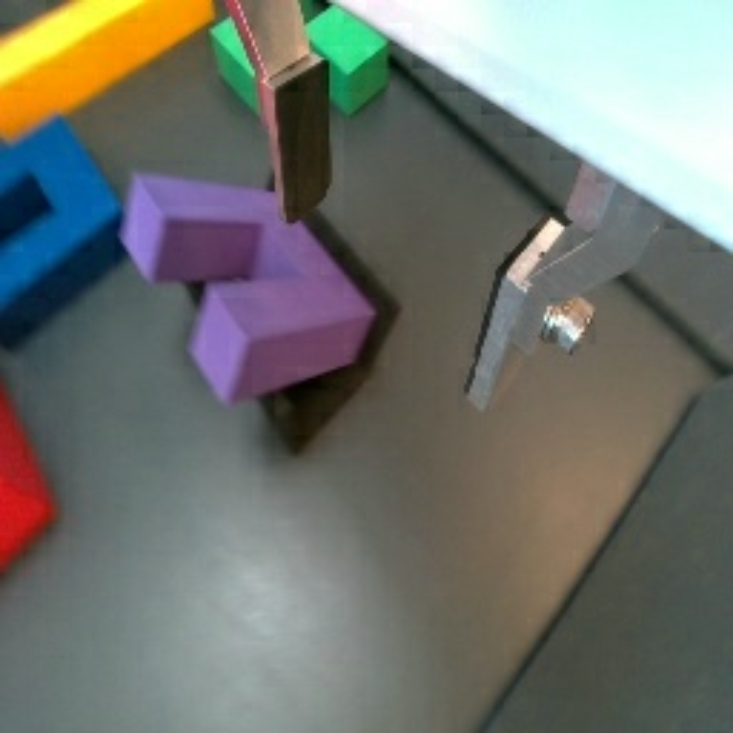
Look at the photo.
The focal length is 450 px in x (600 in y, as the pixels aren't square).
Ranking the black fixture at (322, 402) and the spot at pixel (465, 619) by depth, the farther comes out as the black fixture at (322, 402).
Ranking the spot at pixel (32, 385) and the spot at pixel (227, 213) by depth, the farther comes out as the spot at pixel (32, 385).
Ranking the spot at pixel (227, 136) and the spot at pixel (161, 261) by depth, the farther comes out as the spot at pixel (227, 136).
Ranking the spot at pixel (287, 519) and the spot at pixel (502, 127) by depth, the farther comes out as the spot at pixel (502, 127).
